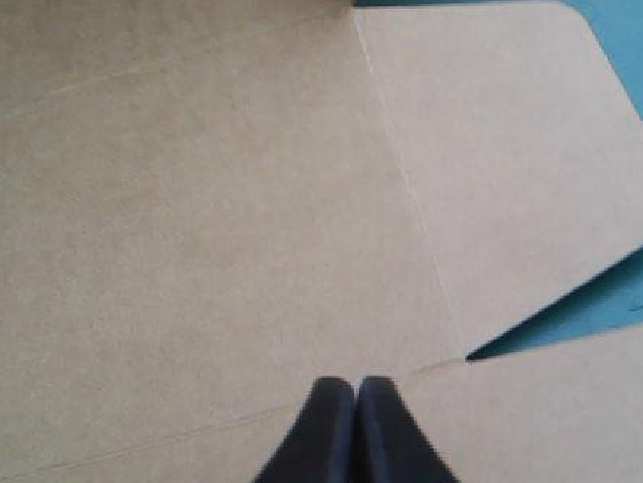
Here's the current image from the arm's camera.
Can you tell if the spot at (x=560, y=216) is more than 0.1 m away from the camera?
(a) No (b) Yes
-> (b)
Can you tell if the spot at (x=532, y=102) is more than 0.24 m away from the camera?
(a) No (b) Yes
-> (b)
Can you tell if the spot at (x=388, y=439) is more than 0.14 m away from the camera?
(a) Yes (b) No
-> (b)
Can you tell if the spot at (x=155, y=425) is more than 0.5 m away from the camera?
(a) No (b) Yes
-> (a)
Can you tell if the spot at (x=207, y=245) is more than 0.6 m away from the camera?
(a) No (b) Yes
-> (a)
